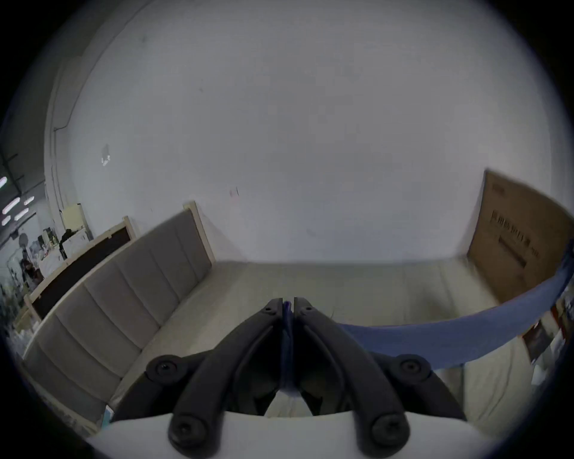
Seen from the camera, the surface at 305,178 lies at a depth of 25.8in.
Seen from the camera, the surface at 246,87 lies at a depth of 20.5in.
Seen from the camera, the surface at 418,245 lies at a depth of 25.8in.
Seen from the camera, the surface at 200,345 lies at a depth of 17.7in.
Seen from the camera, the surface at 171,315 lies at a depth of 22.8in.
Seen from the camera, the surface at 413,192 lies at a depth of 22.4in.
